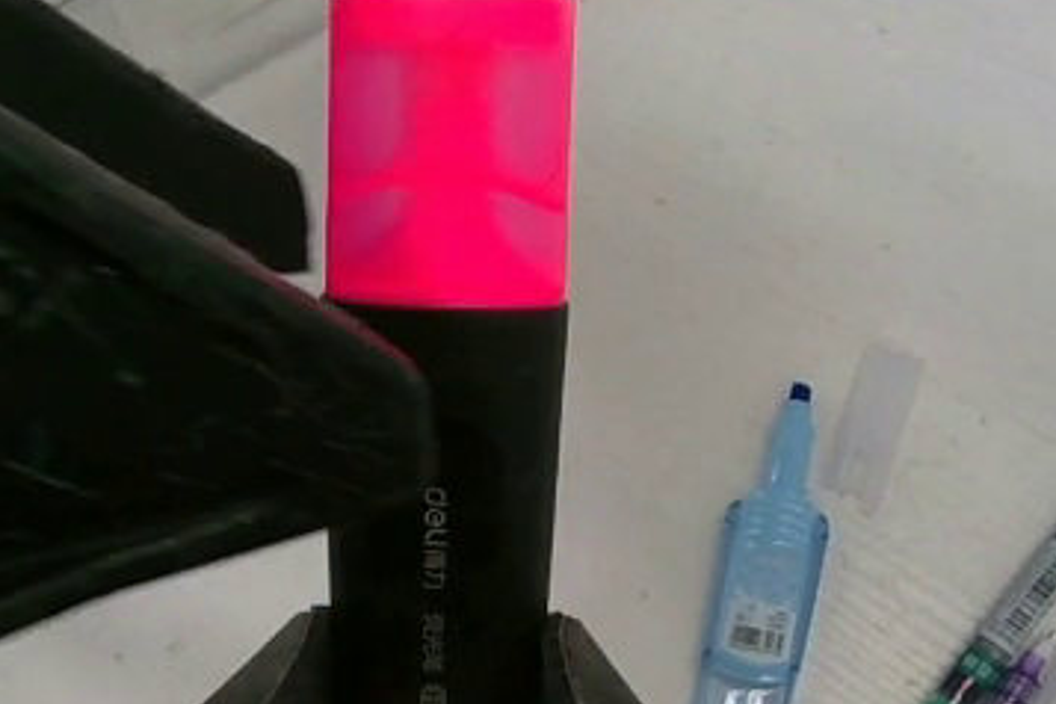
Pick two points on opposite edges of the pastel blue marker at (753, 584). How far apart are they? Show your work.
Actual size ≈ 2.5 cm
Endpoints: (716, 577), (815, 597)
Apparent size = √((815 − 716)² + (597 − 577)²) = 101 px
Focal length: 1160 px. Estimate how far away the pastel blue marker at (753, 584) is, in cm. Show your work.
Distance = focal length × actual size ÷ apparent size = 1160 × 2.5 ÷ 101 = 28.7 cm
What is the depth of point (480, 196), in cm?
12.0
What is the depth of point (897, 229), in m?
0.314
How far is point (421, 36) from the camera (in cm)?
11.5
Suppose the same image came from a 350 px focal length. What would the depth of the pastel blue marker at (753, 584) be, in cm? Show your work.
Distance = focal length × actual size ÷ apparent size = 350 × 2.5 ÷ 101 = 8.7 cm
